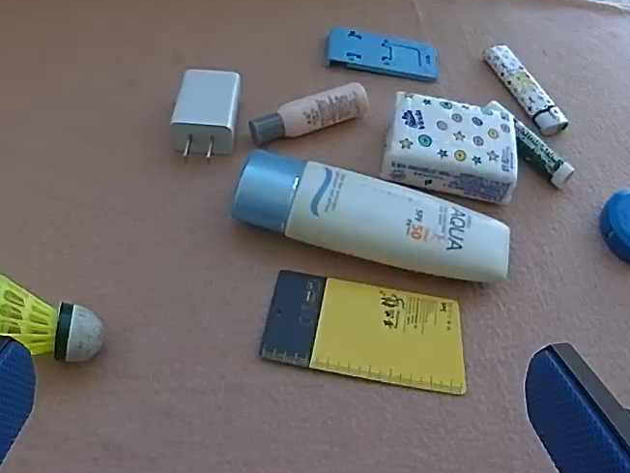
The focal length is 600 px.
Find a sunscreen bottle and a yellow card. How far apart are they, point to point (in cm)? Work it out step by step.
Sunscreen bottle: at (371, 219), depth ≈ 28.7 cm
Yellow card: at (366, 332), depth ≈ 27.4 cm
Gap across the image ≈ 5.3 cm
Depth gap = 28.7 - 27.4 = 1.3 cm
Straight-line distance = √(gap across the image² + depth gap²) = √(5.3² + 1.3²) = 5.5 cm
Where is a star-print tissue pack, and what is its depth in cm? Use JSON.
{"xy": [450, 146], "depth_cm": 31.8}
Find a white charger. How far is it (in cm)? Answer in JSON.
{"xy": [204, 114], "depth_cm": 32.9}
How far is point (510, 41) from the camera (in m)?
0.43
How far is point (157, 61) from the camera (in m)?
0.39
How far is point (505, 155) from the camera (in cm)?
31.6
